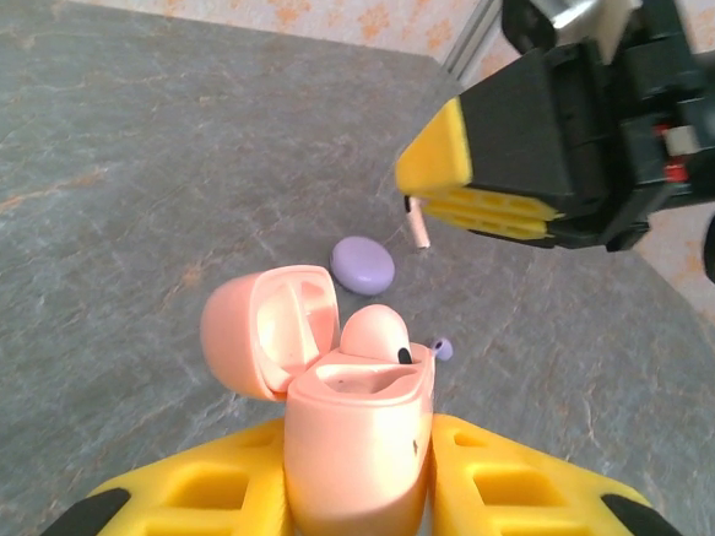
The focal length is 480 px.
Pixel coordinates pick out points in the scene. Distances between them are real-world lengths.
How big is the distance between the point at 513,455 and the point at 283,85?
20.02 inches

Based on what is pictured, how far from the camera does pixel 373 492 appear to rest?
2.55 inches

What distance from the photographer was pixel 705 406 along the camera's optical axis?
1.483 feet

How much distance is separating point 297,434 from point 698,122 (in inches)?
5.99

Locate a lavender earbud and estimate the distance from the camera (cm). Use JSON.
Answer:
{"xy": [443, 351], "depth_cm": 33.9}

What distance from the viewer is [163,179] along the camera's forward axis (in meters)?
0.348

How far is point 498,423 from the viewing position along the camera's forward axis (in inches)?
12.99

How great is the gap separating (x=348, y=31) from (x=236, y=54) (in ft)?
0.712

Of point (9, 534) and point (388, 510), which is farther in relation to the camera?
point (9, 534)

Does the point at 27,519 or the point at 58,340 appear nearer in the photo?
the point at 27,519

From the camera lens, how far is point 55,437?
21.4 cm

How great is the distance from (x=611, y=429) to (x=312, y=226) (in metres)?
0.283

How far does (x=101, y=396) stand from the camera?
0.234 m

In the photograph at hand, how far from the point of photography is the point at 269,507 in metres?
0.063

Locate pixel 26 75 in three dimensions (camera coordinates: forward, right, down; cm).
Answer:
(36.0, -25.1, -14.6)

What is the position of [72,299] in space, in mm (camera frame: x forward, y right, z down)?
(260, -154, 17)

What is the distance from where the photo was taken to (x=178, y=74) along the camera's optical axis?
1.463ft

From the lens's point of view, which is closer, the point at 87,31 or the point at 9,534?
the point at 9,534

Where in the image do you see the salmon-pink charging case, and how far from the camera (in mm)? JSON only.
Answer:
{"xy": [361, 459], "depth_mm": 64}

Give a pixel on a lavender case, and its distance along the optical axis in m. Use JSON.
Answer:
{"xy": [363, 265], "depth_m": 0.348}
